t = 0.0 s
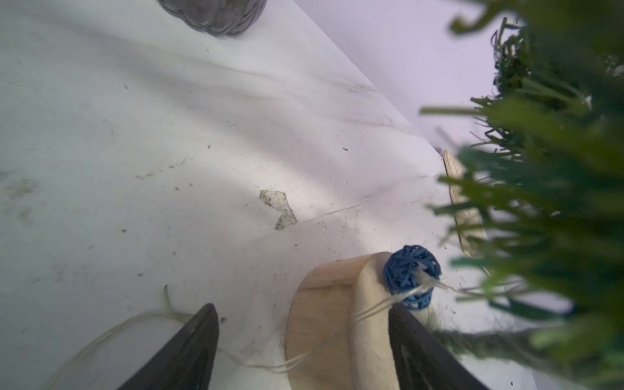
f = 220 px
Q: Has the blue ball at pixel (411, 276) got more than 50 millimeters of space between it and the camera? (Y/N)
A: Y
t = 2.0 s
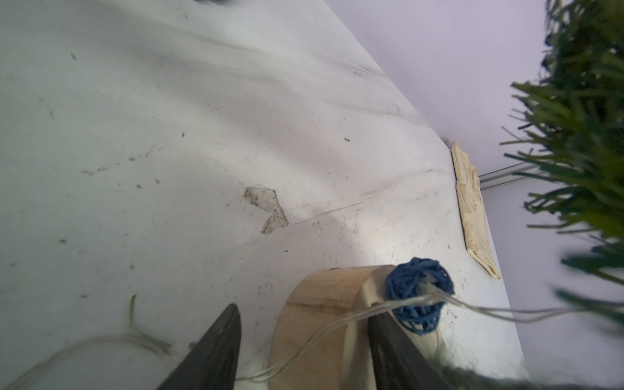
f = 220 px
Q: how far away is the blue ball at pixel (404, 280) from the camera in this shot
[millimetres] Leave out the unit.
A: 96
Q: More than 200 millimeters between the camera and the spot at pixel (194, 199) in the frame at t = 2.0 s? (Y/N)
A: N
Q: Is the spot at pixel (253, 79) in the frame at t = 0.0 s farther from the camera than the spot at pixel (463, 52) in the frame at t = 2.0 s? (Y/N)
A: N
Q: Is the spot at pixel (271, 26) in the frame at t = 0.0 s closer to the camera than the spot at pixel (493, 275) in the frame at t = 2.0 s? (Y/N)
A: Y
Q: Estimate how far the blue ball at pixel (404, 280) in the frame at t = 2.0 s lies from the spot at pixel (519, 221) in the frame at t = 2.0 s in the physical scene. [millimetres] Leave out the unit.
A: 674
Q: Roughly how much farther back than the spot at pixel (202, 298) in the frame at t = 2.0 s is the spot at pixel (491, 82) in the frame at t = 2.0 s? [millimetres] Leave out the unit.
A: 280
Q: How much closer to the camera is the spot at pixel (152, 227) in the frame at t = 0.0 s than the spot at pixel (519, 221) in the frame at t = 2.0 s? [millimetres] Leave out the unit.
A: 448
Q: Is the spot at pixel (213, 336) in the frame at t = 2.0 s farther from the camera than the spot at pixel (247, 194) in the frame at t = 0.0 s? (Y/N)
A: N
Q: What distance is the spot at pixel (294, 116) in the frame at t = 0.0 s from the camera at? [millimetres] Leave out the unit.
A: 206
